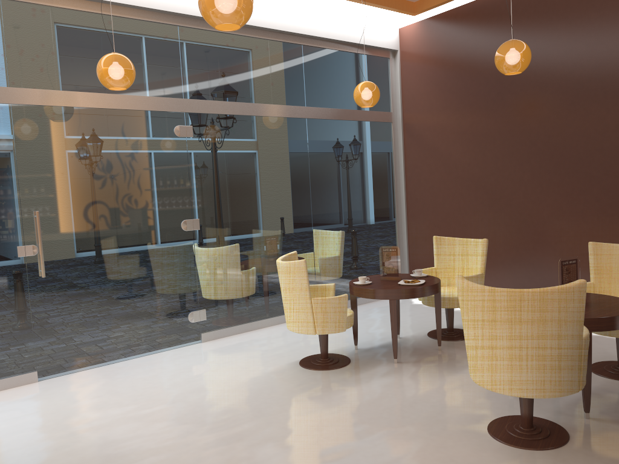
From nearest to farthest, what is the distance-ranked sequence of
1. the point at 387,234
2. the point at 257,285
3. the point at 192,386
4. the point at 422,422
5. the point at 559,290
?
1. the point at 559,290
2. the point at 422,422
3. the point at 192,386
4. the point at 257,285
5. the point at 387,234

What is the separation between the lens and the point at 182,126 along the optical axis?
5.68m

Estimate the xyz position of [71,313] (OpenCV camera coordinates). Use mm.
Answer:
(-2241, 772, 5050)

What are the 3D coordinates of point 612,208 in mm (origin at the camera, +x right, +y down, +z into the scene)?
(3059, -235, 5409)

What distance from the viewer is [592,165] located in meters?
5.55

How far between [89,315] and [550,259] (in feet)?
16.2

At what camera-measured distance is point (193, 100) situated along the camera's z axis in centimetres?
575

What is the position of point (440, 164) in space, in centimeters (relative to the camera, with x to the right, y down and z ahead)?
(176, -91, 720)

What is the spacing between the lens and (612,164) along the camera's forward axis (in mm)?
5371

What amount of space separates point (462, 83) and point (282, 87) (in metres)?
2.29

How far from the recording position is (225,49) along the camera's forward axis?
5974mm

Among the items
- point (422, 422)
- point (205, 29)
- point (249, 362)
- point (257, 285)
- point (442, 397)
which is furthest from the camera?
point (257, 285)

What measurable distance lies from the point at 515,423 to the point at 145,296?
145 inches

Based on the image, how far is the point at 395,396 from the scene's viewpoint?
160 inches

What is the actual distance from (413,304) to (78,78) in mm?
4819

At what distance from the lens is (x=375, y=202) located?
7.48 metres

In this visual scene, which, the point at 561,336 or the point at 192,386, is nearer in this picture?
the point at 561,336

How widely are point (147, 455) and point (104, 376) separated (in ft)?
5.87

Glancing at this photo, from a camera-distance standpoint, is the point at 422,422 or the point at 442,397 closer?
the point at 422,422

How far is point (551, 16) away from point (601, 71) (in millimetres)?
881

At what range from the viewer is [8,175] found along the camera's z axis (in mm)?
4696

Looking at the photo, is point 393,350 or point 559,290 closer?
point 559,290

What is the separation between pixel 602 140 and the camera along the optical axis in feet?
17.8
